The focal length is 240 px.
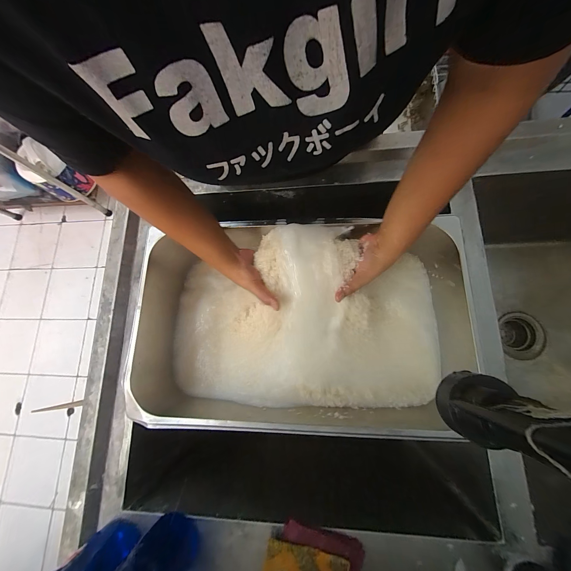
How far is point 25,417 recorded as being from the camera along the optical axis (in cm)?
120.2

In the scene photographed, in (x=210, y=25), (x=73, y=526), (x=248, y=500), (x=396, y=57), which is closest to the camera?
(x=210, y=25)

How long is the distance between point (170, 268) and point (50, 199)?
1437 mm

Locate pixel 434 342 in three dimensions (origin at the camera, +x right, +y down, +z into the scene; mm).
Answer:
(256, 98, 419)

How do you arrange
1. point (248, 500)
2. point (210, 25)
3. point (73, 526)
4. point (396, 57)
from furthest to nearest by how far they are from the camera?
point (248, 500) > point (73, 526) > point (396, 57) > point (210, 25)

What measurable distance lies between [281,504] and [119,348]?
0.419 metres

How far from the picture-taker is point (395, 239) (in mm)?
351

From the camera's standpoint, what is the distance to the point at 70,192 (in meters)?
1.198

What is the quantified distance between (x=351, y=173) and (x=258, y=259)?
220 millimetres

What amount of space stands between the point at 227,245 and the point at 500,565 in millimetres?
547

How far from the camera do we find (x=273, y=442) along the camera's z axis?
1.819 ft

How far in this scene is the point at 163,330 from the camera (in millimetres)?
451

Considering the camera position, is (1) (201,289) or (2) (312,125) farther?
(1) (201,289)

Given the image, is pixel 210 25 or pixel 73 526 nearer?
pixel 210 25

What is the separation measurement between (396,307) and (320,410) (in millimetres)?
223

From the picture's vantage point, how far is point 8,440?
3.891ft

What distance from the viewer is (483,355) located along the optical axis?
13.07 inches

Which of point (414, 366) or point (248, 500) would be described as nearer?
point (414, 366)

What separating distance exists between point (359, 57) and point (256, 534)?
1.652 feet

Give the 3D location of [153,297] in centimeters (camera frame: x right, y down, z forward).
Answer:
(-23.0, 2.2, 42.6)

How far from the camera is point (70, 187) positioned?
117.9 centimetres

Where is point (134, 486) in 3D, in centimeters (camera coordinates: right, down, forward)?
(-22.4, 29.8, 36.3)

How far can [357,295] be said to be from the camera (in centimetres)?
39.9
